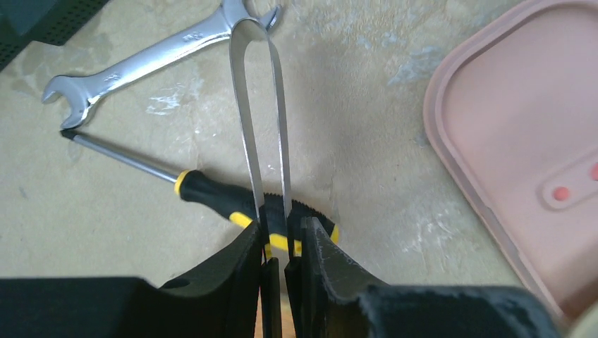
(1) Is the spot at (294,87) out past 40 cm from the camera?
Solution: Nope.
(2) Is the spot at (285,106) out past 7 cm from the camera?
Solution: Yep.
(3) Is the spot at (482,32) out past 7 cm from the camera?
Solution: Yep.
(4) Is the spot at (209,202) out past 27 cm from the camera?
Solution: Nope.
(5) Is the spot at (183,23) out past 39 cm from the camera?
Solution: Nope.
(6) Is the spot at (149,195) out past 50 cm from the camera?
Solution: Nope.
